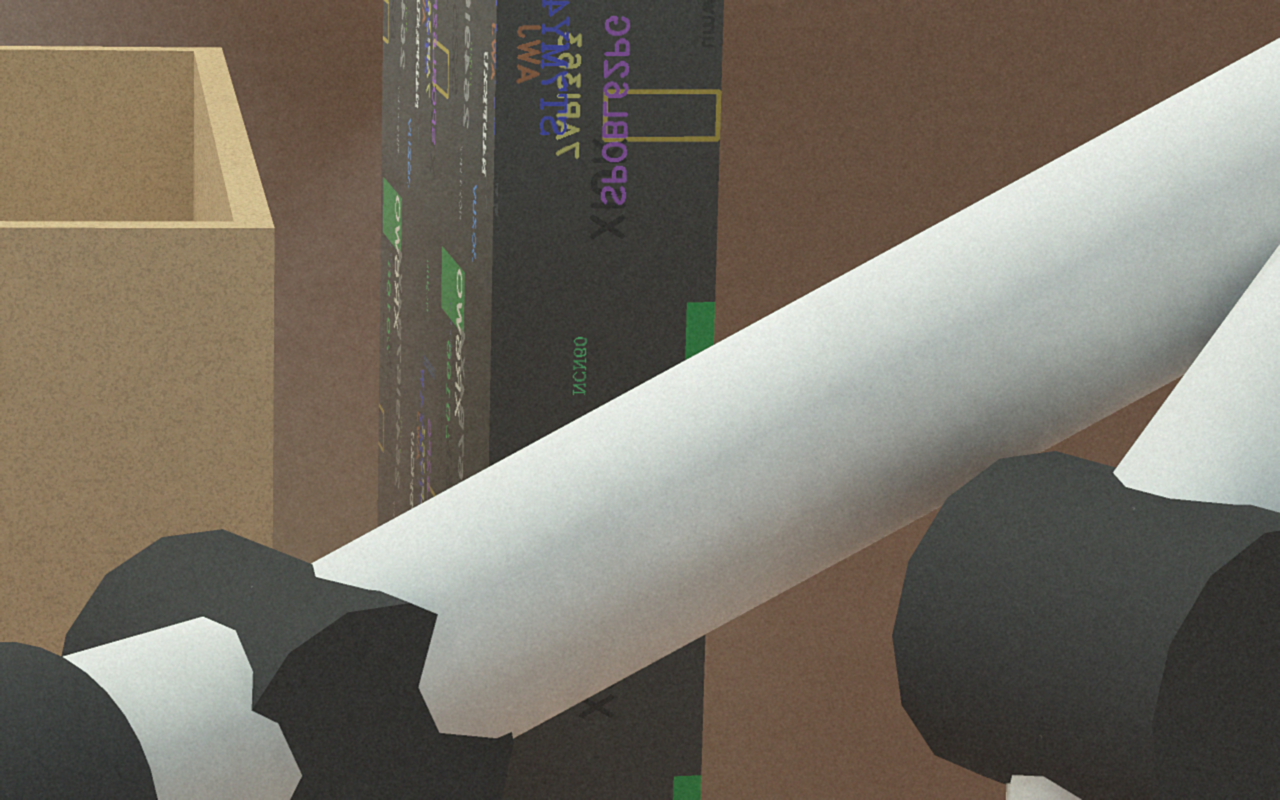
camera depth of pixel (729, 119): 259.5 cm
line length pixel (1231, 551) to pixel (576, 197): 28.5 cm
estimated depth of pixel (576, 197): 86.0 cm
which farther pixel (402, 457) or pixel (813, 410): pixel (402, 457)
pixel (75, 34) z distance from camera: 297.6 cm
